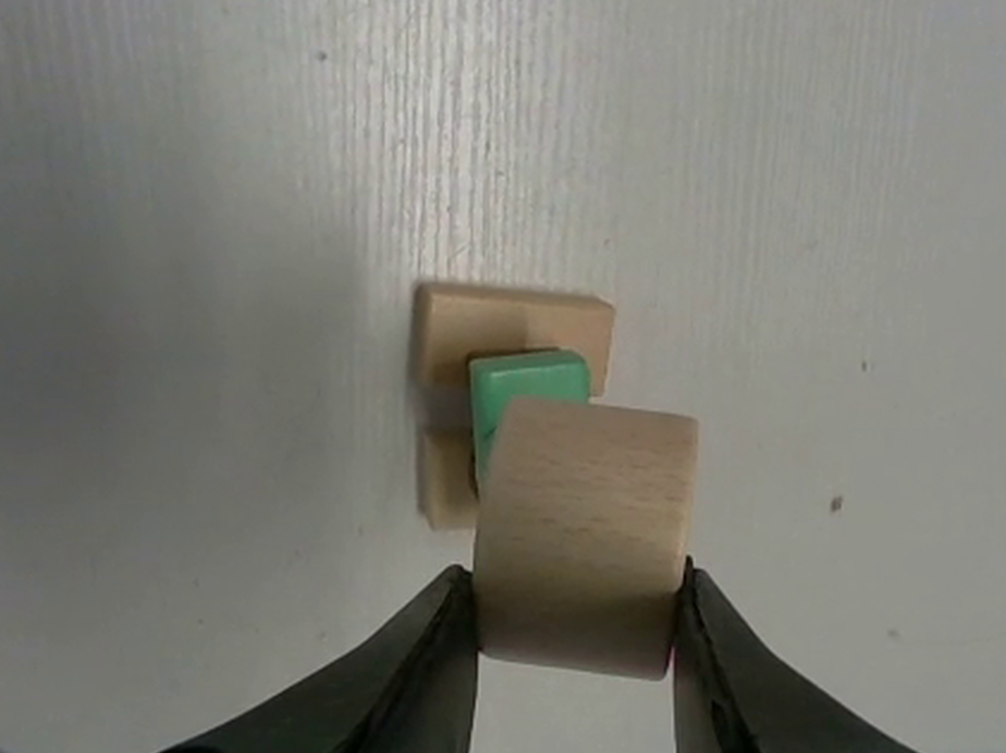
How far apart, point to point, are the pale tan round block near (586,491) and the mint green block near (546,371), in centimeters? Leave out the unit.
10.9
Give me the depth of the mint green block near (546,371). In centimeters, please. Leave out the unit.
24.8
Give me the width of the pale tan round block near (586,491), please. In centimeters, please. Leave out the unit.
3.2
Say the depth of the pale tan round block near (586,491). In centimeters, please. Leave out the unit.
14.5
